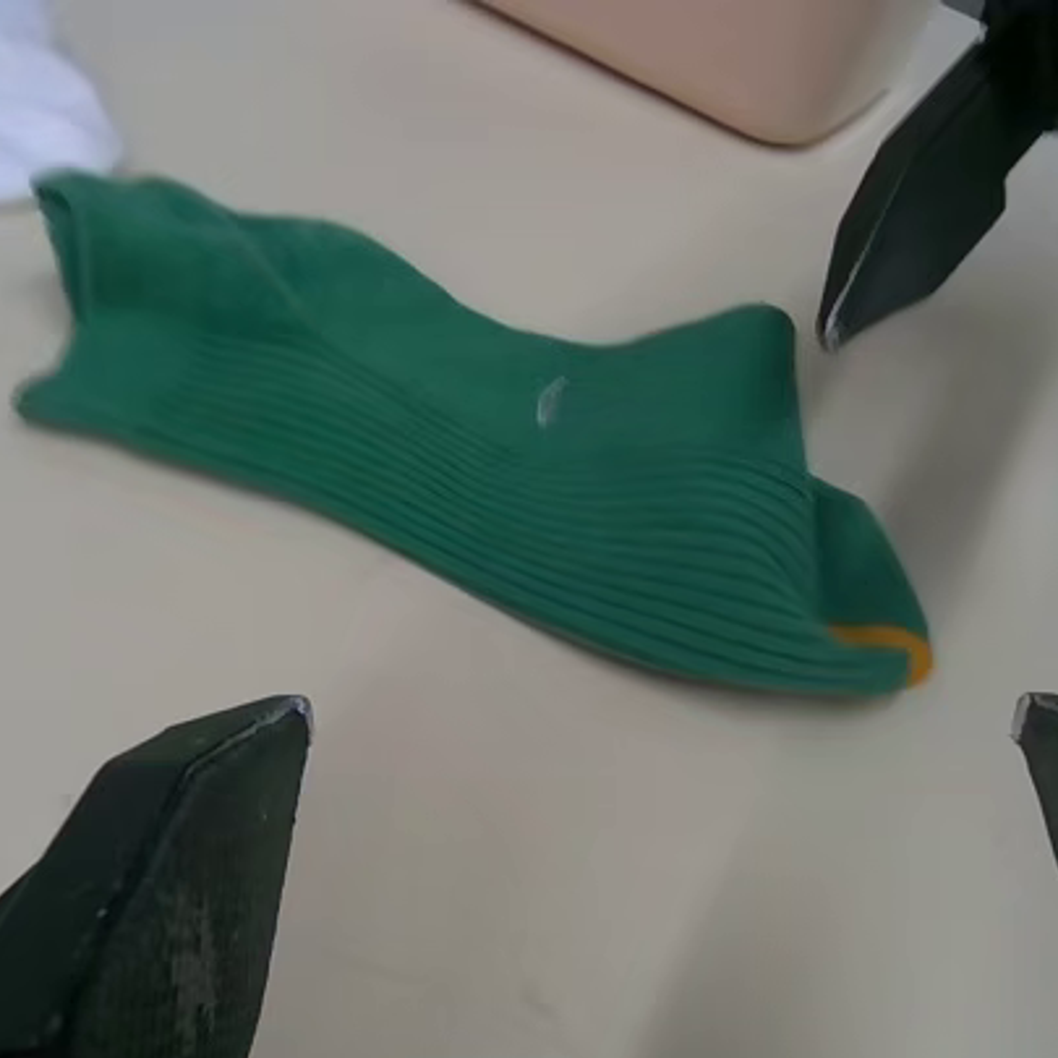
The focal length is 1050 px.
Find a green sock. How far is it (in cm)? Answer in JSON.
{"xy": [620, 495], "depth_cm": 21.1}
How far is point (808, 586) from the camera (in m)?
0.20
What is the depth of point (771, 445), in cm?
22.3
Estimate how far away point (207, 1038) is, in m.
0.07
